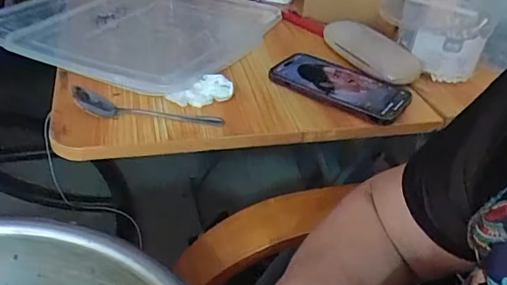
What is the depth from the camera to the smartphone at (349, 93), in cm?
56.9
